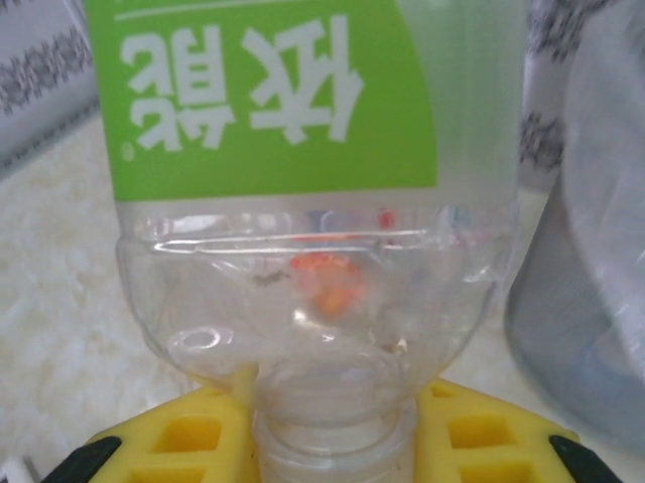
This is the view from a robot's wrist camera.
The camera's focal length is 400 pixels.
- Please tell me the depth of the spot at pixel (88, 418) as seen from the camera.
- Roughly 38.7 cm
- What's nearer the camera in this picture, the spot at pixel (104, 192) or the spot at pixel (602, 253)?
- The spot at pixel (602, 253)
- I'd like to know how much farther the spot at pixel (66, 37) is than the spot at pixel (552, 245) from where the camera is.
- Roughly 41.8 cm
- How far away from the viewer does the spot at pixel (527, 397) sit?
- Roughly 36.7 cm
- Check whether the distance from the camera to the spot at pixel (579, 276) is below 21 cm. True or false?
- False
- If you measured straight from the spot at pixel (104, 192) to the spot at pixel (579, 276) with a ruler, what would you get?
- Roughly 60.8 cm
